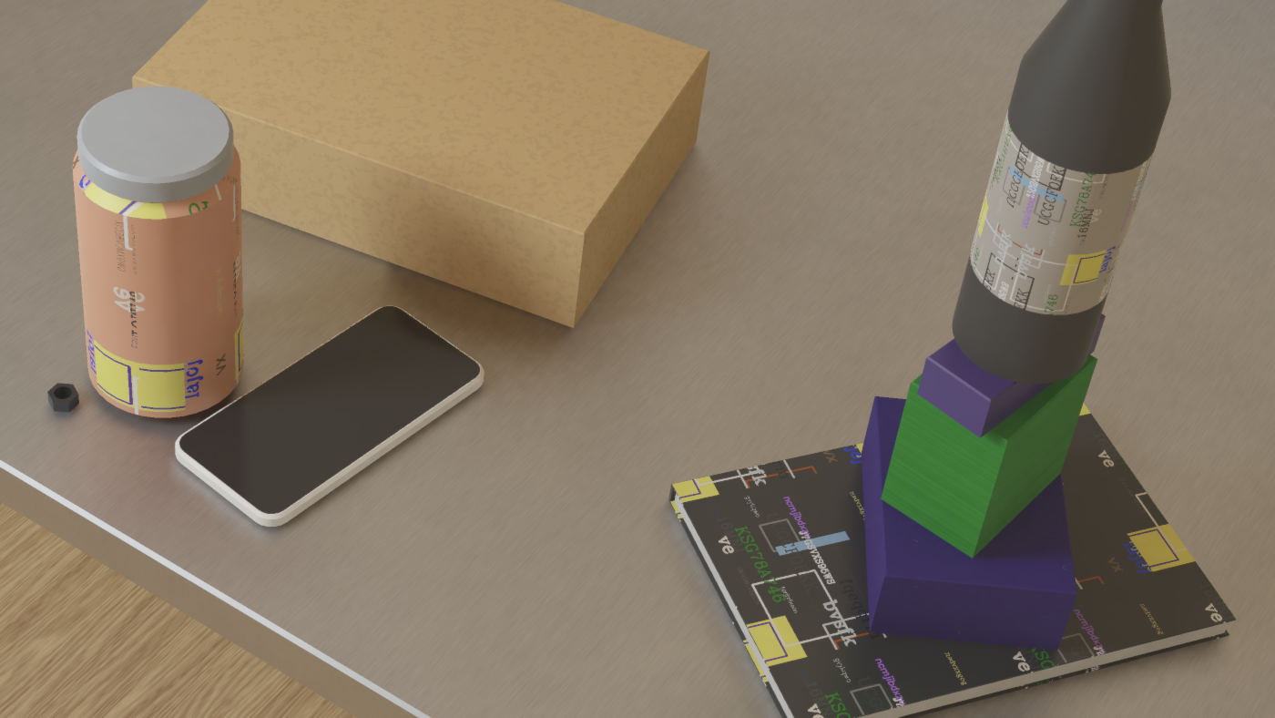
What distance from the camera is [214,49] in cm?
125.8

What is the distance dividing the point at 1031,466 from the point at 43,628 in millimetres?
1387

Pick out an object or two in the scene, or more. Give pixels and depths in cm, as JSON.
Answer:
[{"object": "jar", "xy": [160, 251], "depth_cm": 107.0}, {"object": "phone", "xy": [328, 415], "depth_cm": 115.2}]

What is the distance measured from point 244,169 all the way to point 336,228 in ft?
0.187

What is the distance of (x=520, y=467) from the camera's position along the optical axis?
3.778ft

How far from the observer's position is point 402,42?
4.199ft

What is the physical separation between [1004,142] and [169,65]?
493mm

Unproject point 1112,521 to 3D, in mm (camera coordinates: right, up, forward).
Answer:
(229, -78, 1149)

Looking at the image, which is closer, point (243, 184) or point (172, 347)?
point (172, 347)

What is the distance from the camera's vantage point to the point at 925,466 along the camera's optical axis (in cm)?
105.6

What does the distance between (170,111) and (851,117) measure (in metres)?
0.451

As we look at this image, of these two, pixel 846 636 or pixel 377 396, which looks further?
pixel 377 396

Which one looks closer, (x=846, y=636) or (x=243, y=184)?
(x=846, y=636)

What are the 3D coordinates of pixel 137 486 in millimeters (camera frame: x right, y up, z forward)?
(-234, -60, 1118)

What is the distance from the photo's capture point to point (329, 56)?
4.147 feet

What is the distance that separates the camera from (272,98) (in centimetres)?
123.3

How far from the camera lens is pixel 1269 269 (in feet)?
4.329

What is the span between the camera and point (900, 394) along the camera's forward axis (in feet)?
3.989
